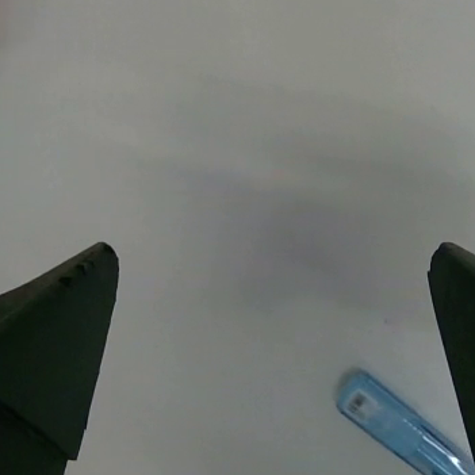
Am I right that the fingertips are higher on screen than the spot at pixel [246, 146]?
no
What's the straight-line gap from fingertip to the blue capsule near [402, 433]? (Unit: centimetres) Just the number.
19.2
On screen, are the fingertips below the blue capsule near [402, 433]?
no
